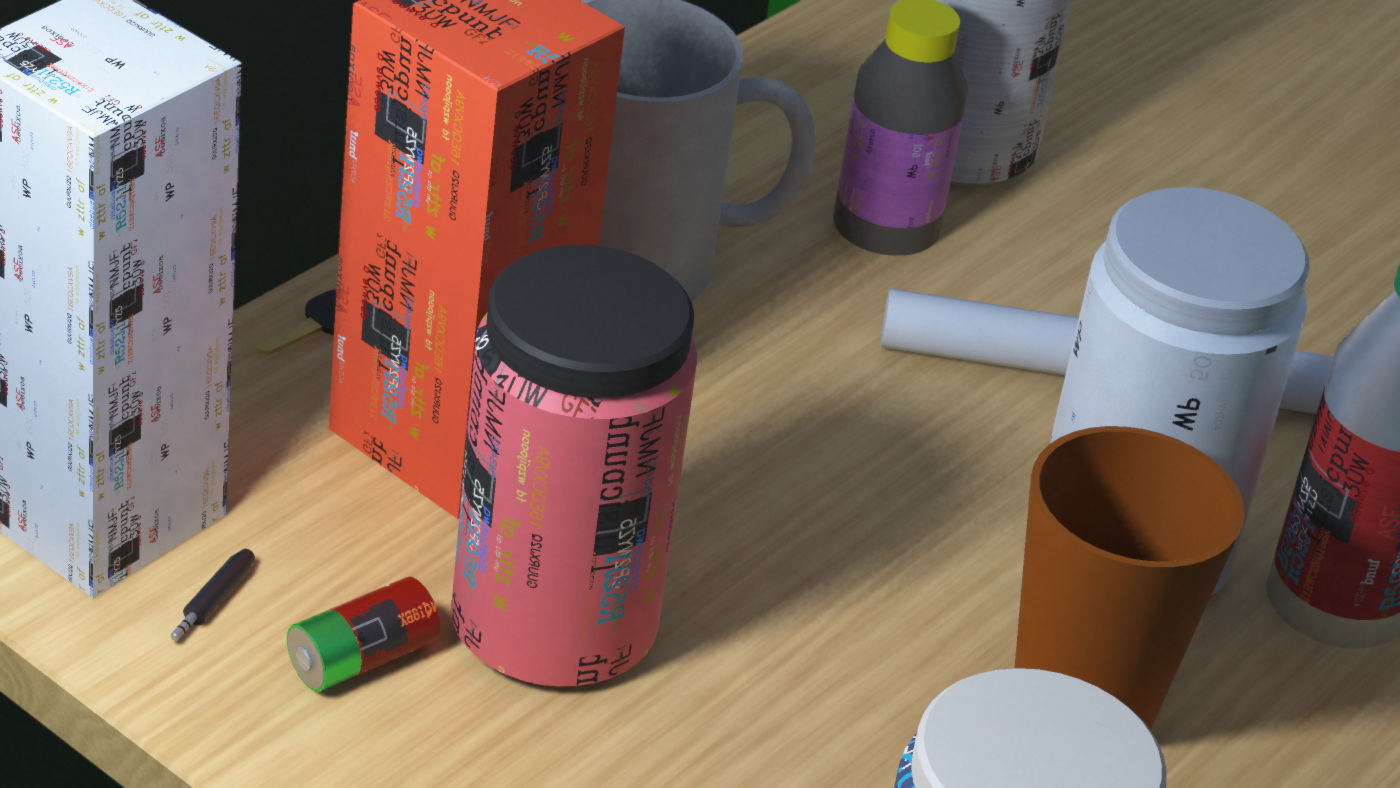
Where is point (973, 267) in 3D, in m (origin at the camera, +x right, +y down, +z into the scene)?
(0.119, -0.055, 1.447)

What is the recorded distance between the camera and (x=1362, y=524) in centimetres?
124.2

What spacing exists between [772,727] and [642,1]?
339 mm

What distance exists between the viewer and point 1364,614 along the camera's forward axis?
126.8 centimetres

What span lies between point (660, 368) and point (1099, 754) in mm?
200

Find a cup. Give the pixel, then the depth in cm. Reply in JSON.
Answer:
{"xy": [1106, 594], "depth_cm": 115.7}

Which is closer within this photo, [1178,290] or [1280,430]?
[1178,290]

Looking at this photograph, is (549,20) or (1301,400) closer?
(549,20)

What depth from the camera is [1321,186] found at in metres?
1.528

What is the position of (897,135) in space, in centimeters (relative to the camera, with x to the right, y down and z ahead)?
(8.4, -11.0, 140.8)

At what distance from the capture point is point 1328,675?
1266 millimetres

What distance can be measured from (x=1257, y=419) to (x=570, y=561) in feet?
0.866

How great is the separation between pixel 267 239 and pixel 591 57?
73.7cm

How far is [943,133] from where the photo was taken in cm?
141.2

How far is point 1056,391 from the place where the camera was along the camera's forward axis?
1.385 meters

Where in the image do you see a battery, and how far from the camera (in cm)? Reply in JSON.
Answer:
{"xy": [363, 633], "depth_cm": 118.9}

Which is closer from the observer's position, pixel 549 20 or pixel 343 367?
pixel 549 20

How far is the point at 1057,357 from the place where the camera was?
1378 mm

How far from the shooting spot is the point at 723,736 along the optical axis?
3.945 ft
